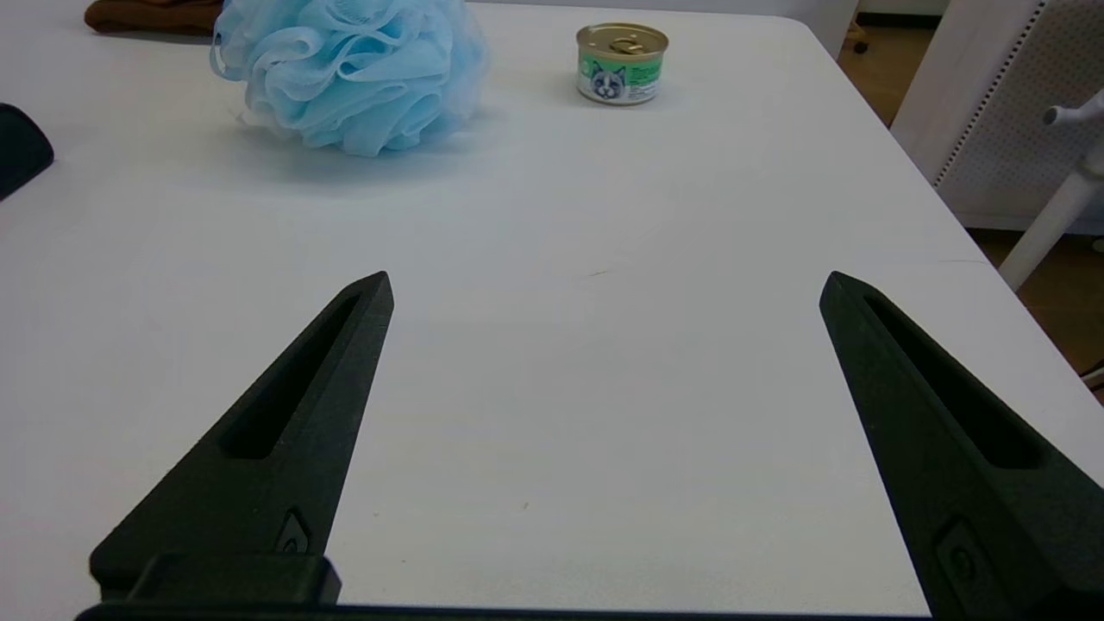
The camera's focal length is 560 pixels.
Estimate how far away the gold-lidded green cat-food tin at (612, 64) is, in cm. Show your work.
Physical span ≈ 6.9 cm
Edges: (578, 64), (661, 64)
Apparent span = 661 - 578 = 83 px
Depth = focal length * physical span / apparent span = 560 * 6.9 / 83 = 46.6 cm
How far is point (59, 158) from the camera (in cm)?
38.4
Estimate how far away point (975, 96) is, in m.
1.28
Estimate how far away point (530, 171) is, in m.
0.40
